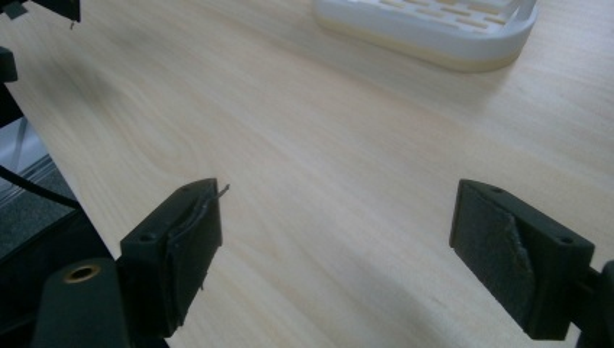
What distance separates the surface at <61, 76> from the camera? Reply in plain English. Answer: Depth: 29.1 cm.
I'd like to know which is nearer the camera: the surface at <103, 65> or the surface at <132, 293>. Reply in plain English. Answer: That's the surface at <132, 293>.
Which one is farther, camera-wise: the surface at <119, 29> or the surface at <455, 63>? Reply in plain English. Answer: The surface at <119, 29>, it's more distant.
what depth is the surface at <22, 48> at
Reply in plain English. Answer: It's roughly 33.4 cm from the lens.
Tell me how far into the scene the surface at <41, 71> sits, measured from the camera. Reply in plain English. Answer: The surface at <41, 71> sits about 30.1 cm away.
